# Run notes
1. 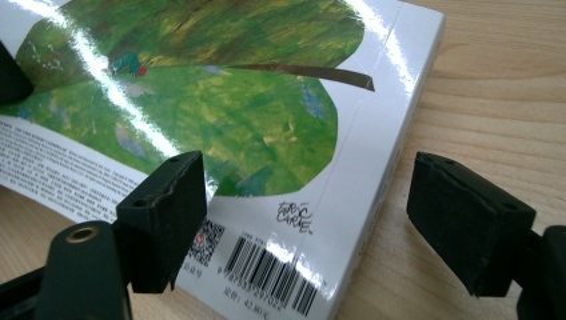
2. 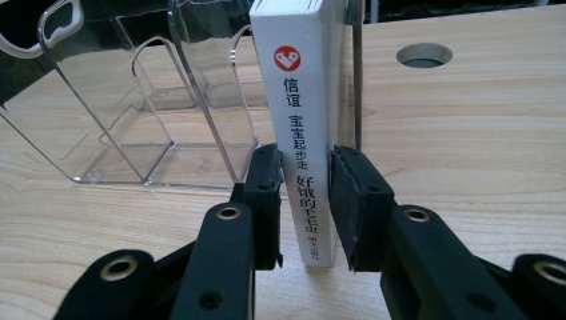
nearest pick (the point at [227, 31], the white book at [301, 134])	the white book at [301, 134]
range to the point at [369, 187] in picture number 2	3 inches
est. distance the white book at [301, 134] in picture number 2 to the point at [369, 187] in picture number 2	1 inch
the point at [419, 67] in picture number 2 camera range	11 inches
